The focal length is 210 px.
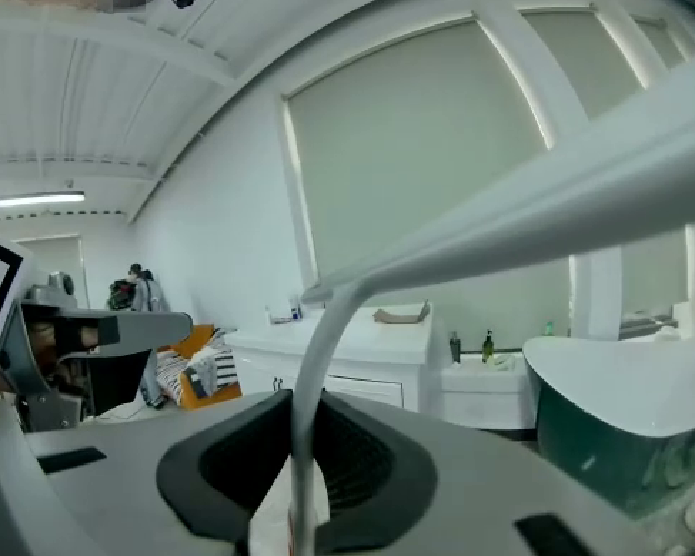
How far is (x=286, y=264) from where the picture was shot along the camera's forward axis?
4.650 ft

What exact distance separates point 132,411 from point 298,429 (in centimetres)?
251.9

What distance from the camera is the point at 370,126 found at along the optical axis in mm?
1247

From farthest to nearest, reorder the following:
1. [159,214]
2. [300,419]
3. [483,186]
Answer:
[159,214] > [483,186] > [300,419]

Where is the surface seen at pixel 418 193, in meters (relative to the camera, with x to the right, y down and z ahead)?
(0.421, -0.484, 1.205)

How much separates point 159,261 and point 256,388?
2.649 meters

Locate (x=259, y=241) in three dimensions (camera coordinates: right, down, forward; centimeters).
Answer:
(-65.1, -27.5, 149.7)

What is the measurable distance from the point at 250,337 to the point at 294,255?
0.614 metres

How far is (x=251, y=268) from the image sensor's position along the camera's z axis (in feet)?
5.092

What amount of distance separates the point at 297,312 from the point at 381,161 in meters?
1.075

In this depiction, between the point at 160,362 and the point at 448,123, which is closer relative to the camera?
the point at 448,123

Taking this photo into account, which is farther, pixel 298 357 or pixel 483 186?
pixel 483 186

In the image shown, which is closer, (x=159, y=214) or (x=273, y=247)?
(x=273, y=247)

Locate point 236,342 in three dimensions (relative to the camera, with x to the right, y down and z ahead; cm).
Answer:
(-57.3, 34.6, 100.1)

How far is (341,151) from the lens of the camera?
4.425 feet

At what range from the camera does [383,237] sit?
1.326 m

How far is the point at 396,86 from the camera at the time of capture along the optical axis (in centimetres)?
113.5

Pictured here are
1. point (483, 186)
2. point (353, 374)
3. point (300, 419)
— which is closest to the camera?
point (300, 419)

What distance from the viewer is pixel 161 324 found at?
0.401 ft

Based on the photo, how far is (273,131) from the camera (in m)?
1.348

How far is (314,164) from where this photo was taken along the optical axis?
144.0 centimetres

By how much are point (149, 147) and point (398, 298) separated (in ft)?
10.140

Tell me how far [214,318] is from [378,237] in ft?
5.596
